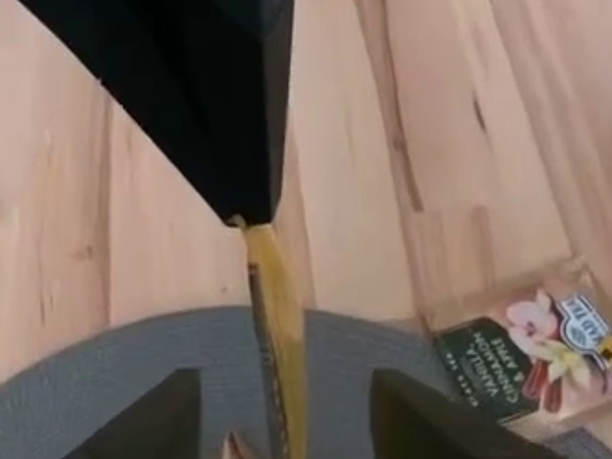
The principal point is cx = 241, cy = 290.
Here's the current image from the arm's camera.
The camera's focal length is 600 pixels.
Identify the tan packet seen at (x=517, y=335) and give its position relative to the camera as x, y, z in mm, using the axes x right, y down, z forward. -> 115, 18, 242
